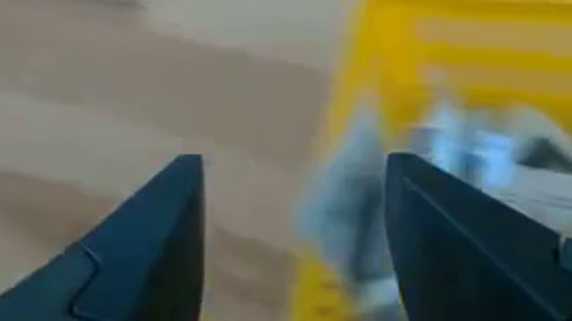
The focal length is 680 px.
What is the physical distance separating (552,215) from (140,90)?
0.567 ft

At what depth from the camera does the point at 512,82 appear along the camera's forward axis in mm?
246

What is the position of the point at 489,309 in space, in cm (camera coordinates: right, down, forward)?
(2.2, 1.6, 7.7)

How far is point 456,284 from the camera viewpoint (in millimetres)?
85

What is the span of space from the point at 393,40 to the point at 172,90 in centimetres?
10.5

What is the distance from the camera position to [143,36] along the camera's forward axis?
1.003ft

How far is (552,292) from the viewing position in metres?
0.07

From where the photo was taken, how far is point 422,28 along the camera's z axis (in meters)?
0.23

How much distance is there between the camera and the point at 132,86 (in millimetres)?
299

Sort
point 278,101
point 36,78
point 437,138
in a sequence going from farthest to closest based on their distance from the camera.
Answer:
point 36,78 → point 278,101 → point 437,138

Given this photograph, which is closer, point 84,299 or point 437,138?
point 84,299

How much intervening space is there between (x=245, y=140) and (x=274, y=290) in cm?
6.1

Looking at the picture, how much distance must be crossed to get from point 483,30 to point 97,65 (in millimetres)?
173

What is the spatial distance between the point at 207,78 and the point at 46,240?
3.79 inches

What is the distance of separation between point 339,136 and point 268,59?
0.09 metres

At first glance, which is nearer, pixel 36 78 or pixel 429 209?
pixel 429 209

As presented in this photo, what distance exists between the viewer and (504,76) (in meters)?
0.24

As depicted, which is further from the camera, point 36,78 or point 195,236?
point 36,78

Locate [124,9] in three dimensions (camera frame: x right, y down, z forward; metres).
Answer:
(-0.077, -0.072, 0.313)

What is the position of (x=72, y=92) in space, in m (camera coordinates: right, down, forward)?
(-0.098, -0.031, 0.305)

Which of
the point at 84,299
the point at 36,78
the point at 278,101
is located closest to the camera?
the point at 84,299

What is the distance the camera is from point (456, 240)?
8.3cm

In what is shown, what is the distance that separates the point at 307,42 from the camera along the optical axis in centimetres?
28.6
